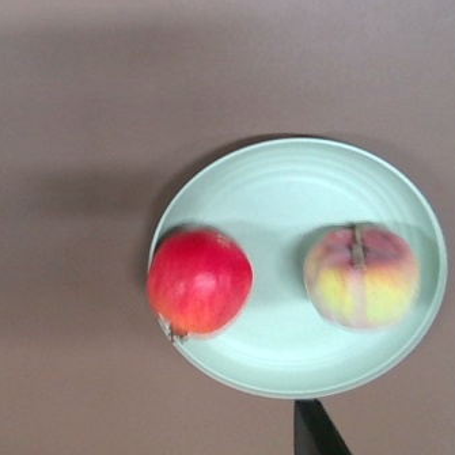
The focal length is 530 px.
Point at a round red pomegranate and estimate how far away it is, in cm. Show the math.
Pixel: (200, 276)
Endpoints: (192, 228), (206, 333)
Size in the image = √((206 - 192)² + (333 - 228)²) = 106 px
Actual size ≈ 7.8 cm
Distance from the camera = focal length × actual size / size in the image = 530 × 7.8 / 106 = 39.0 cm
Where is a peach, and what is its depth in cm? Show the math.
Pixel: (363, 266)
Endpoints: (304, 276), (419, 276)
Size in the image = 419 - 304 = 115 px
Actual size ≈ 8.0 cm
Distance from the camera = focal length × actual size / size in the image = 530 × 8.0 / 115 = 36.9 cm
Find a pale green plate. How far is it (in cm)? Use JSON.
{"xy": [275, 192], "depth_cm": 41.3}
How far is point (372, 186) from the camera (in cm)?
40.0
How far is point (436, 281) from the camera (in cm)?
41.4
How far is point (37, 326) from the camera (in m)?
0.494
